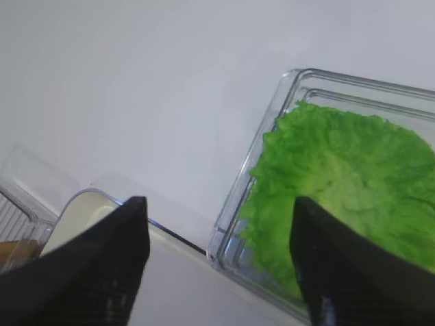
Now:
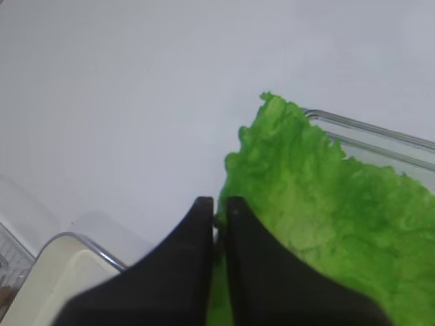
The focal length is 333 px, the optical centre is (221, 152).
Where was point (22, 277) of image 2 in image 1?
[49, 230]
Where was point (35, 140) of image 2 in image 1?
[49, 111]
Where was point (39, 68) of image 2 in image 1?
[47, 45]
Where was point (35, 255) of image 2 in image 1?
[58, 214]
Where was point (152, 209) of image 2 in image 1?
[167, 166]
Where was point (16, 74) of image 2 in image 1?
[24, 52]
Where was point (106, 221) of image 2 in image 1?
[124, 179]
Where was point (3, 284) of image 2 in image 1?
[31, 237]
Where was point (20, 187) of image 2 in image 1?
[37, 155]
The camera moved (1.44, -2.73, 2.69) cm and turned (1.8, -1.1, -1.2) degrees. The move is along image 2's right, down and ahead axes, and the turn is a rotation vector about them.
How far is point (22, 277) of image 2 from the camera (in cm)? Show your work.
In image 1: (49, 230)
Lens distortion: small
Without the rotation = (49, 230) rotated by (-1.8, 1.1, 1.2) degrees = (54, 237)
Parallax in y = 237 - 277 = -40 px
Pixels from centre = 237 - 152 = 85 px
Depth = (focal length * move down - pixels from centre * move ahead) / parallax = (333 * (-2.73) - 85 * 2.69) / (-40) = (-909.09 - 228.65) / (-40) = -1137.74 / (-40) = 28.4 cm
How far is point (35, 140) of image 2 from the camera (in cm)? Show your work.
In image 1: (49, 111)
Lens distortion: small
Without the rotation = (49, 111) rotated by (-1.8, 1.1, 1.2) degrees = (58, 118)
Parallax in x = 58 - 35 = 23 px
Pixels from centre = 58 - 221 = -163 px
Depth = (focal length * move right - pixels from centre * move ahead) / parallax = (333 * 1.44 - (-163) * 2.69) / 23 = (479.52 - (-438.47)) / 23 = 917.99 / 23 = 39.9 cm
